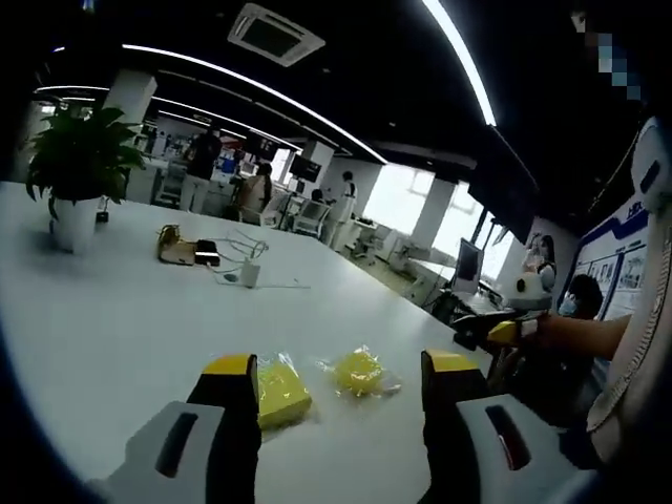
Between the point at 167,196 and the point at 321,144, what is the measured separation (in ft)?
16.12

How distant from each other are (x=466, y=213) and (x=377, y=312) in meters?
4.70

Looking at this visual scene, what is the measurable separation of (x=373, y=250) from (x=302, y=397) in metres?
4.91

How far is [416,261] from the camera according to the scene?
7.934 feet

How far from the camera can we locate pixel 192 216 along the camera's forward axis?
841mm

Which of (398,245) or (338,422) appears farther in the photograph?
(398,245)

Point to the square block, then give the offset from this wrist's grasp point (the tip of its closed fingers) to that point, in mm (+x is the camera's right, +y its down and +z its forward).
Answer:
[278,392], offset (-75, 125, 107)

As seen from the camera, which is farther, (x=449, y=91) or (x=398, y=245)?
(x=398, y=245)

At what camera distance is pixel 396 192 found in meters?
5.70

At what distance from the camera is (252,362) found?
9.0 centimetres

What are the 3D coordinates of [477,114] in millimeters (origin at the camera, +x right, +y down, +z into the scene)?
(1961, -1969, 2283)

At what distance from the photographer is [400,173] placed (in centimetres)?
567.8

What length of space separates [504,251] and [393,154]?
3812 millimetres

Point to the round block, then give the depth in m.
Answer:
[360, 372], 0.333 m

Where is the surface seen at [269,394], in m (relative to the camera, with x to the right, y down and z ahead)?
(-0.087, 0.174, 0.222)

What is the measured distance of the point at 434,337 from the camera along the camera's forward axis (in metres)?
0.65

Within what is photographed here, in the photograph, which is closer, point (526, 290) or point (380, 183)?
point (526, 290)

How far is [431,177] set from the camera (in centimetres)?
507.2

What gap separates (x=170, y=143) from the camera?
150.70 inches
